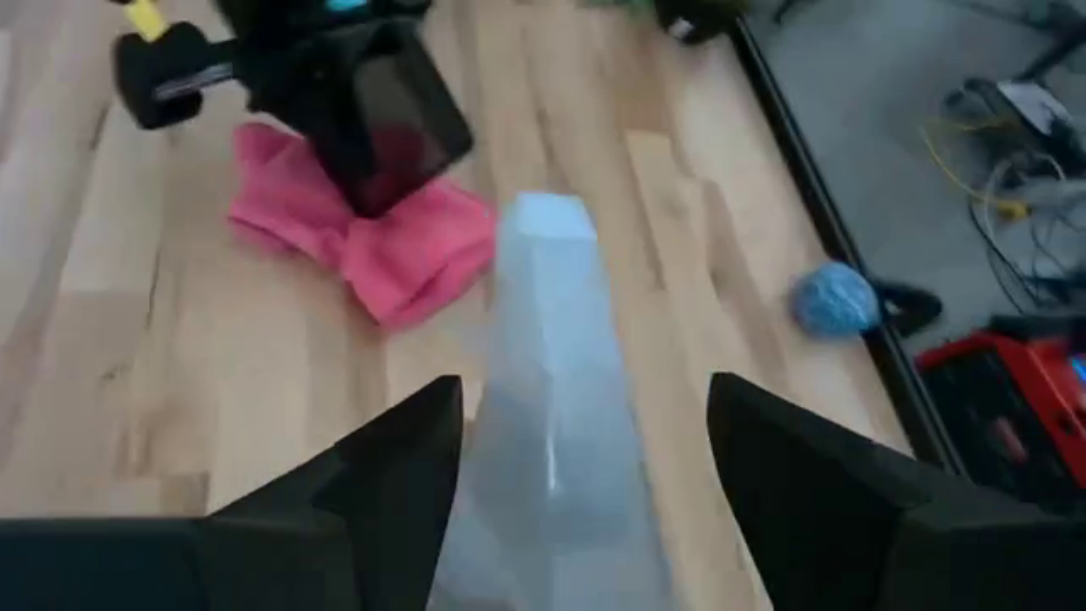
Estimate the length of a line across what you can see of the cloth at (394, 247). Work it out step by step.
Real span ≈ 16.8 cm
Edges: (235, 199), (481, 274)
Span in the image = √((481 − 235)² + (274 − 199)²) = 257 px
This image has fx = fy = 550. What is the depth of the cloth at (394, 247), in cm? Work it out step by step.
Depth = focal length × real span / span in the image = 550 × 16.8 / 257 = 36.0 cm
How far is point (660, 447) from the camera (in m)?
0.382
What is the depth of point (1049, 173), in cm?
251.1
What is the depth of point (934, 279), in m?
2.120
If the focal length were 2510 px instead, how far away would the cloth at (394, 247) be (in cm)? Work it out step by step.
Depth = focal length × real span / span in the image = 2510 × 16.8 / 257 = 164.1 cm
